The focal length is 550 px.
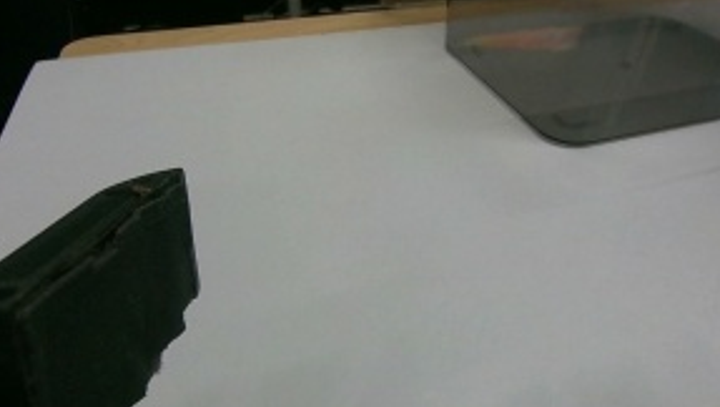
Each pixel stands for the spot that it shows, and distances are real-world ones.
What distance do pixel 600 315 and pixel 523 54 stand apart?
0.529ft

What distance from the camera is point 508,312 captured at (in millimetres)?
206

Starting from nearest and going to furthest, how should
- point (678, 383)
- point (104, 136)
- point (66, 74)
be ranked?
1. point (678, 383)
2. point (104, 136)
3. point (66, 74)

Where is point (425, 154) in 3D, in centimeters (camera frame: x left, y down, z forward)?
(-3.6, -2.7, 29.3)

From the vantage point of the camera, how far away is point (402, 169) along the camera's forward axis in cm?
28.2

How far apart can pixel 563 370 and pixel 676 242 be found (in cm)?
9.5

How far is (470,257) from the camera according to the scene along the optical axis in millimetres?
230

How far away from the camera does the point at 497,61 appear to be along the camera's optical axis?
0.329m

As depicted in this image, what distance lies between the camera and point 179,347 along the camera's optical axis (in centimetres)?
20.1

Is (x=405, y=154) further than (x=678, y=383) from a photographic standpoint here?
Yes

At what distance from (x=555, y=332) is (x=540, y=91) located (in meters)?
0.148

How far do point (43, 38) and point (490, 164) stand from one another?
1189mm

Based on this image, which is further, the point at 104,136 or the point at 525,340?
the point at 104,136

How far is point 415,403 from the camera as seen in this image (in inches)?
7.05

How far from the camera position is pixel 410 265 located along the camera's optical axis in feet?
0.748

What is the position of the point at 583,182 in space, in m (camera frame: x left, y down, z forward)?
(-0.114, -0.011, 0.269)

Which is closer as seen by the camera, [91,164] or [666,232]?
[666,232]

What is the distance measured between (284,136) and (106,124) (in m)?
0.106

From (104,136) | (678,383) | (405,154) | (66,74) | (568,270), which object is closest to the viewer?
(678,383)

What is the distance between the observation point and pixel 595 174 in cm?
27.3

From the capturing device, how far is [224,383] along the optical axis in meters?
0.189

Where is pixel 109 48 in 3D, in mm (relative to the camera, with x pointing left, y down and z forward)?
(203, -126, 456)

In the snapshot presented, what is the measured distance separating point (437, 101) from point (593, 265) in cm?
15.4
